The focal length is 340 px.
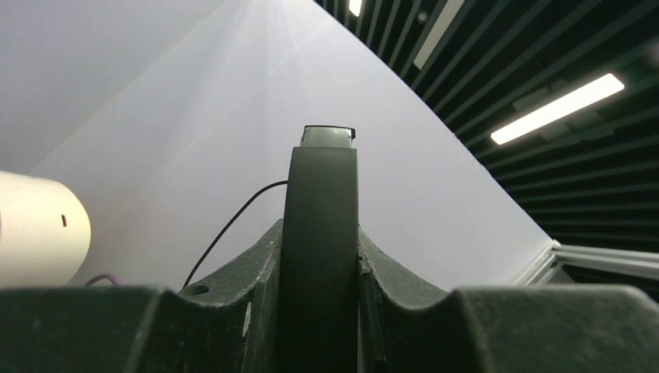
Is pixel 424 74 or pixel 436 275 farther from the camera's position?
pixel 424 74

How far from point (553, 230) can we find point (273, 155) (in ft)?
10.968

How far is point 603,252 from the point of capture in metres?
0.652

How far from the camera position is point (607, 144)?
2072mm

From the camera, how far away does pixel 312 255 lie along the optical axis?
10.7 centimetres

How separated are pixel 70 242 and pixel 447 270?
2.555 feet

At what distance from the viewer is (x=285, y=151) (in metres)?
0.809

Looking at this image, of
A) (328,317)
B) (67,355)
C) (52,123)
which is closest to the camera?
(67,355)

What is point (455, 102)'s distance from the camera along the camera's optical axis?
2.833 metres

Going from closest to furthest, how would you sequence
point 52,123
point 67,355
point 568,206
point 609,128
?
point 67,355
point 52,123
point 609,128
point 568,206

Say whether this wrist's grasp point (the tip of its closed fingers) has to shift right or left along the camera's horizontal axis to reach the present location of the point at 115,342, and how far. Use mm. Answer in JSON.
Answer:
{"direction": "left", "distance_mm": 20}

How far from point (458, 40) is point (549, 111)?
74.4 centimetres

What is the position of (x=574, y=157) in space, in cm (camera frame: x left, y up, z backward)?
(-175.3, 22.6, -231.4)

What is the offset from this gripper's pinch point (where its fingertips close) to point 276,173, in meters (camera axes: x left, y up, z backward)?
(0.110, 0.056, -0.655)

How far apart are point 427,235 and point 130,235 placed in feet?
2.341

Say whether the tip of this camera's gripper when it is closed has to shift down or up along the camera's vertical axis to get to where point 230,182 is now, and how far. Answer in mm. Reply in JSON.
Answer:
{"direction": "up", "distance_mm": 36}

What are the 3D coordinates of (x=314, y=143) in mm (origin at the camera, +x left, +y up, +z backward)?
(4, 19, -137)

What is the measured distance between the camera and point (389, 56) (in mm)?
2960

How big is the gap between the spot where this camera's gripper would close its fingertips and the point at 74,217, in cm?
66.0

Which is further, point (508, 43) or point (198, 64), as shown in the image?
point (508, 43)

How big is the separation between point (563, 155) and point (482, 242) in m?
2.150

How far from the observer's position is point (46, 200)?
1.896ft

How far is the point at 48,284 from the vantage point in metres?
0.587

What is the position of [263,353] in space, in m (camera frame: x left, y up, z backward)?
(0.017, -0.046, -0.094)

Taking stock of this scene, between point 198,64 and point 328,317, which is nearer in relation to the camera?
point 328,317

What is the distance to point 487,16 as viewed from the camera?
6.250 feet

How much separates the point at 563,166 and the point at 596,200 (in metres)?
0.345
